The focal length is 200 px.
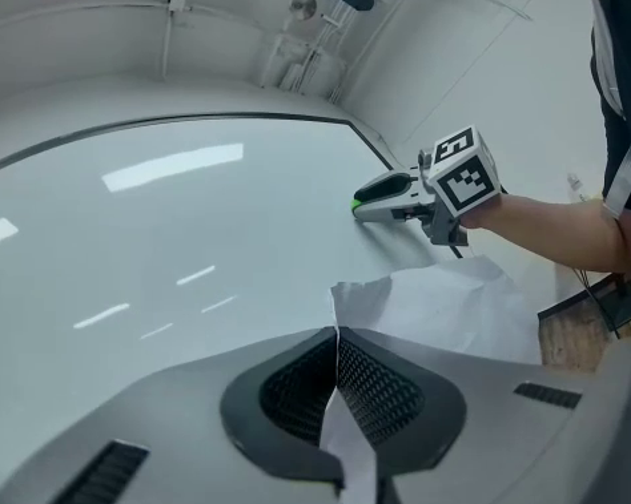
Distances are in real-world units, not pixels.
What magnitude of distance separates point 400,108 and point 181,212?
213.3 cm

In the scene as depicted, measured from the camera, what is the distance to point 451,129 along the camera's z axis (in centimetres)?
131.0

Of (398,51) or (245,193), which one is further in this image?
(398,51)

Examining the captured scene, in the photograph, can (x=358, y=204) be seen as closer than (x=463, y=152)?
No

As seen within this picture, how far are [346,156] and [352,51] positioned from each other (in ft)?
7.011

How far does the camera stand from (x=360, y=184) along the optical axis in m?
0.353

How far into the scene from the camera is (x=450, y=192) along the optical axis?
7.33 inches

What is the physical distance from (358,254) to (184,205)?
0.222 m

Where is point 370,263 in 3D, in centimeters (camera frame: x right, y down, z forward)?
(7.5, 1.7, 27.0)

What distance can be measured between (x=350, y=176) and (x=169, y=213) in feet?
0.965

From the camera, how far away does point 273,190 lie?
0.262 meters

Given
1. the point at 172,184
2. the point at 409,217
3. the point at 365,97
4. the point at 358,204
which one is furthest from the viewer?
the point at 365,97

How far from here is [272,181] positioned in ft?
0.880

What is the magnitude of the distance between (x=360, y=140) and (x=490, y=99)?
1643 mm

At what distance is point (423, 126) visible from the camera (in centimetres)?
147.5

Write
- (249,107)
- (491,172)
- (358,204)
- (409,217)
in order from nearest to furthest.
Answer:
(491,172) < (409,217) < (358,204) < (249,107)

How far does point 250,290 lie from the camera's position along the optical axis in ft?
0.634

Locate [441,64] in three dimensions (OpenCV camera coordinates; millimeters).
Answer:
(1077, -1617, 1107)

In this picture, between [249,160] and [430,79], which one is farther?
[430,79]

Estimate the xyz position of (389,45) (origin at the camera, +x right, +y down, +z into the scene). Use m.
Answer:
(0.699, -2.032, 1.308)

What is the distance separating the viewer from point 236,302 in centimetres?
18.3

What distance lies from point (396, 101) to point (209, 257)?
218.0cm

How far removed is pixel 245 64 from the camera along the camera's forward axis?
1.170 metres
